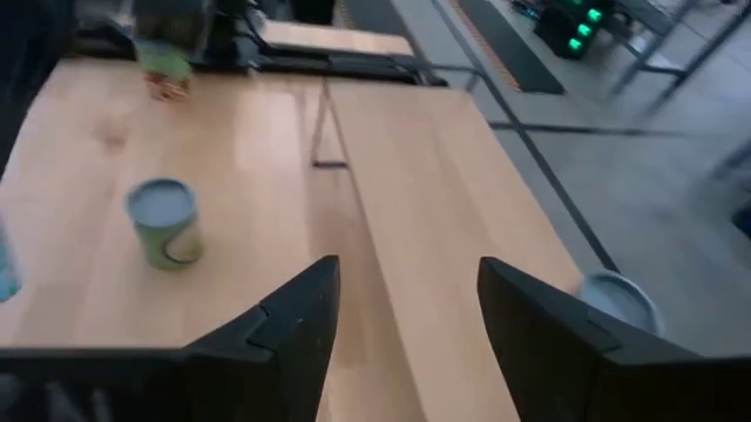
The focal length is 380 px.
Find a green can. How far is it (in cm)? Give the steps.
Position in the image: (162, 209)
Endpoints: (152, 179), (185, 266)
Span in pixels = sqrt((185 - 152)**2 + (266 - 179)**2) = 93 px
Physical span ~ 10.0 cm
Depth = focal length * physical span / span in pixels = 380 * 10.0 / 93 = 40.9 cm
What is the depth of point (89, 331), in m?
0.368
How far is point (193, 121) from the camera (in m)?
0.576
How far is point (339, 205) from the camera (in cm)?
53.7
